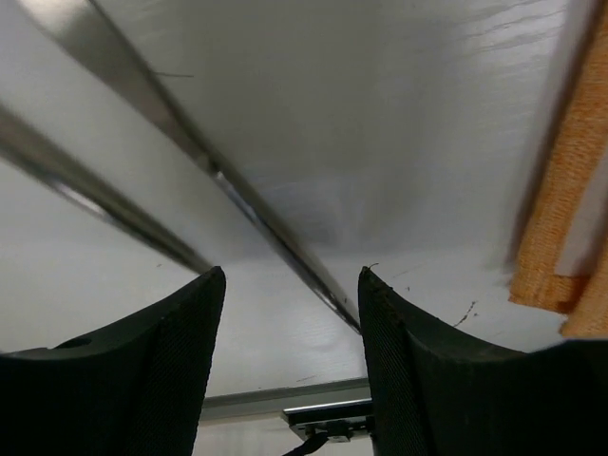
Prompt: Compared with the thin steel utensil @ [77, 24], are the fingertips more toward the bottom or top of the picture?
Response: Bottom

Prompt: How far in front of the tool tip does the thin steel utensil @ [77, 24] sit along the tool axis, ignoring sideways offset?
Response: Approximately 11 millimeters

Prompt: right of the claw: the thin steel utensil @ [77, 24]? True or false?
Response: False

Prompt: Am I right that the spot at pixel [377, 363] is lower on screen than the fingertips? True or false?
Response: True

